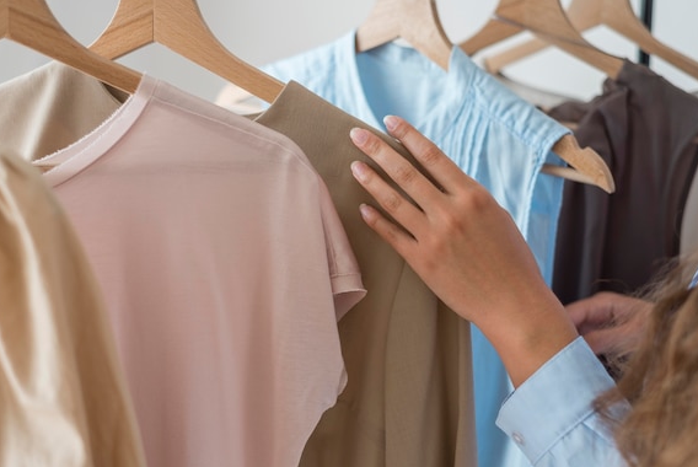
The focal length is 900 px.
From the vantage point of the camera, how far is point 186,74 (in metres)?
1.43

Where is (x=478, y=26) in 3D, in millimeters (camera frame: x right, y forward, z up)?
(221, 1526, 353)

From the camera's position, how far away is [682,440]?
0.54m

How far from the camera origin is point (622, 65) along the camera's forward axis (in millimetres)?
989

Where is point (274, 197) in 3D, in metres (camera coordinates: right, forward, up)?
(-0.05, 0.61, 0.02)

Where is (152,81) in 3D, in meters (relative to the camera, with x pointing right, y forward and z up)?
(-0.13, 0.57, 0.10)

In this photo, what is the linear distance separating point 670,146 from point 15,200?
2.52ft

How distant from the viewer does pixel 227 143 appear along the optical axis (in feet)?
1.99

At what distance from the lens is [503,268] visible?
66 cm

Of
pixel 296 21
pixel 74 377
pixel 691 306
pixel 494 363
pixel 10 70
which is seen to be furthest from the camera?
pixel 296 21

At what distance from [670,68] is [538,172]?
753mm

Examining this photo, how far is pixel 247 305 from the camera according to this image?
612 mm

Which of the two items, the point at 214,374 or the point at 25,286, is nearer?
the point at 25,286

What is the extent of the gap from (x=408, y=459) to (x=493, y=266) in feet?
0.51

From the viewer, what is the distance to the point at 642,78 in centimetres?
99

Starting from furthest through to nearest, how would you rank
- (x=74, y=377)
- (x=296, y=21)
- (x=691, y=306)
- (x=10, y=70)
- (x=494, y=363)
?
(x=296, y=21), (x=10, y=70), (x=494, y=363), (x=691, y=306), (x=74, y=377)

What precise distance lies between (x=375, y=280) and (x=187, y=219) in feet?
0.51

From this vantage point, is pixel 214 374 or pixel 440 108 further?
pixel 440 108

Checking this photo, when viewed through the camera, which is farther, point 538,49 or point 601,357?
point 538,49

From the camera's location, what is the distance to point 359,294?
639 millimetres

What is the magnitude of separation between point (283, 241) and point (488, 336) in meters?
0.17

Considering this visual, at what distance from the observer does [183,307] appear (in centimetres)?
59

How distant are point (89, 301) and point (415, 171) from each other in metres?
0.28
